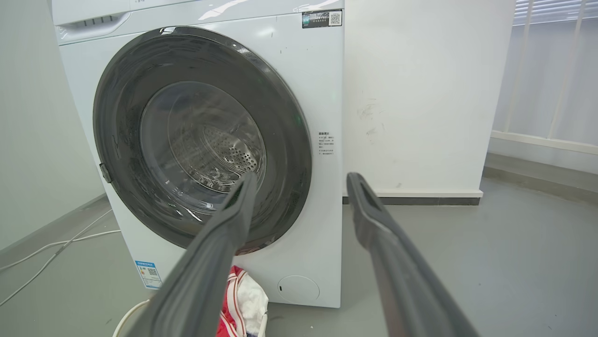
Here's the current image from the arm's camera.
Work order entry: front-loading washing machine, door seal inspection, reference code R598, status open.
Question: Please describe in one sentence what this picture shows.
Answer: A white front-loading washing machine stands on a grey floor beside a white wall, with a red and white cloth item at its base and two dark gripper fingers in the foreground.

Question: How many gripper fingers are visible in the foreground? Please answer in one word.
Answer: Two

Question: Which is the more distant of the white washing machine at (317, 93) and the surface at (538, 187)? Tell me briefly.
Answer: The surface at (538, 187), I'd say.

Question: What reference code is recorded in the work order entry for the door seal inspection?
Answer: Reference code R598

